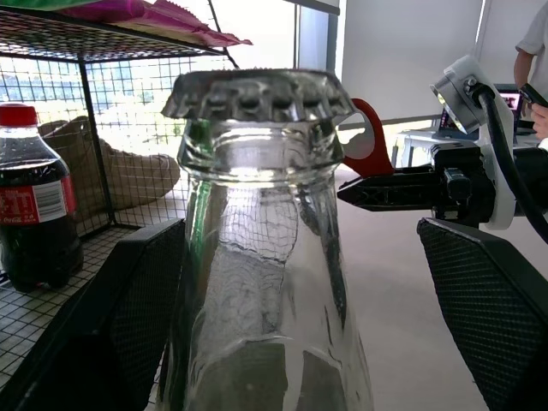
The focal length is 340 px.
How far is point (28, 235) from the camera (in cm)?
27.6
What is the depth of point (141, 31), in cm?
22.6
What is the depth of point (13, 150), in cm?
26.7
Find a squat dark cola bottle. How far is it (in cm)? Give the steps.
Position in the image: (40, 243)
Opposite edges: (30, 106), (44, 282)
Size in pixels = √((44 − 30)² + (282 − 106)²) = 177 px
True size ≈ 15.0 cm
Distance = focal length × true size ÷ size in pixels = 340 × 15.0 ÷ 177 = 28.8 cm
